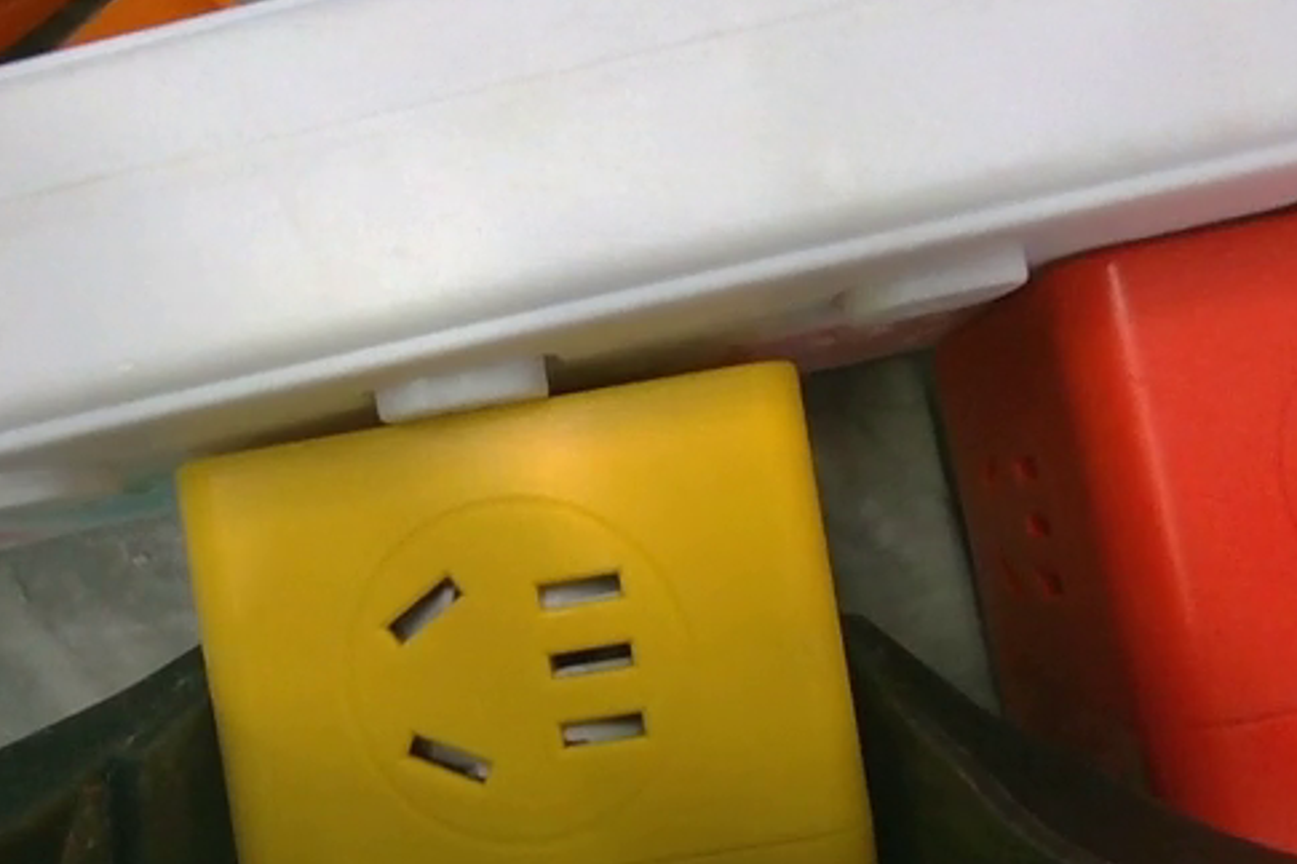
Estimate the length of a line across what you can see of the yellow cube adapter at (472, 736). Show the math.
Physical span ≈ 5.5 cm
Edges: (228, 777), (846, 675)
Apparent span = sqrt((846 - 228)^2 + (777 - 675)^2) = 626 px
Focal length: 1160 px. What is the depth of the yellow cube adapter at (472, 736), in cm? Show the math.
Distance = focal length * physical span / apparent span = 1160 * 5.5 / 626 = 10.2 cm
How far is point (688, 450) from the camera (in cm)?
10.0
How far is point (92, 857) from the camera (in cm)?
7.8
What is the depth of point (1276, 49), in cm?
8.4
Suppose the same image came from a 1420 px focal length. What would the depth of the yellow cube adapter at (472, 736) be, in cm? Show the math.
Distance = focal length * physical span / apparent span = 1420 * 5.5 / 626 = 12.5 cm
